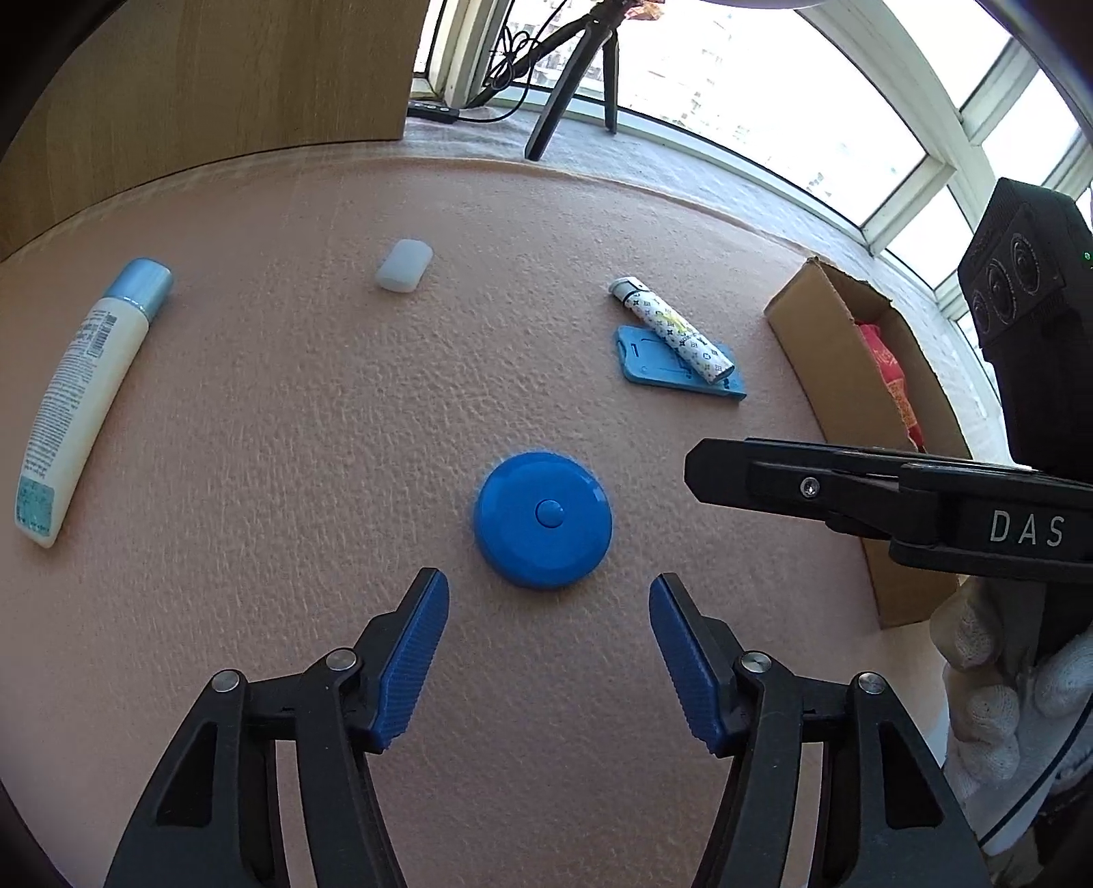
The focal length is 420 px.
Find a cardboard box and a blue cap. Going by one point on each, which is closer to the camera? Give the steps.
Cardboard box: at (813, 315), depth: about 23.5 cm
Blue cap: at (540, 510), depth: about 14.5 cm
Depths: 14.5 < 23.5
Closer to the camera: blue cap
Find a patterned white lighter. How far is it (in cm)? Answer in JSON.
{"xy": [662, 319], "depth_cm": 21.1}
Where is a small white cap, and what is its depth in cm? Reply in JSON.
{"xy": [404, 266], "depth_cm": 17.8}
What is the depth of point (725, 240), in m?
0.33
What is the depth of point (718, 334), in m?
0.25
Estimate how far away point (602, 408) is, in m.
0.19
